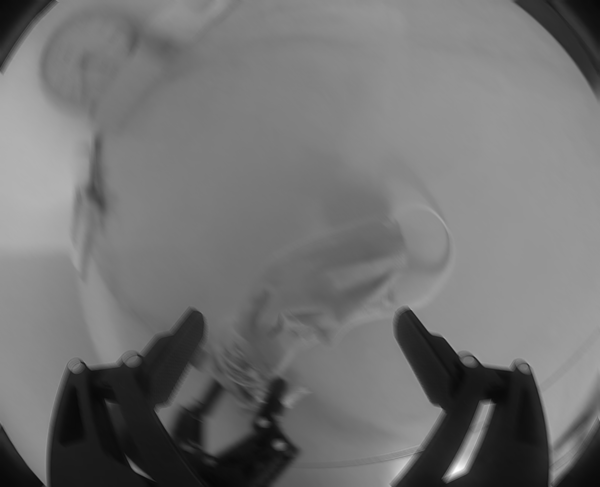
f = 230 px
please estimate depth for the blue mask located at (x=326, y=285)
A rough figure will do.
about 5 inches
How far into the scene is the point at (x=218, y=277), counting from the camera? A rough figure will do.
about 9 inches
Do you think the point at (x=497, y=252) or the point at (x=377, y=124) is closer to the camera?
the point at (x=497, y=252)
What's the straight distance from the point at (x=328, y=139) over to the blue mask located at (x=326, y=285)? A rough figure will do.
about 5 inches
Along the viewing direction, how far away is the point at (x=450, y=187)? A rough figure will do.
about 6 inches
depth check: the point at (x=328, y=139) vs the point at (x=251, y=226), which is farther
the point at (x=251, y=226)
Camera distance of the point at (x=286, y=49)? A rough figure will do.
about 7 inches
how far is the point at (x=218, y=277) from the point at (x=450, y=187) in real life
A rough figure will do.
about 9 inches
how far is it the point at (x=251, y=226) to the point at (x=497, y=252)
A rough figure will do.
about 8 inches
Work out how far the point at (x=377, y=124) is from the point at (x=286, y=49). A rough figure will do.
about 6 inches
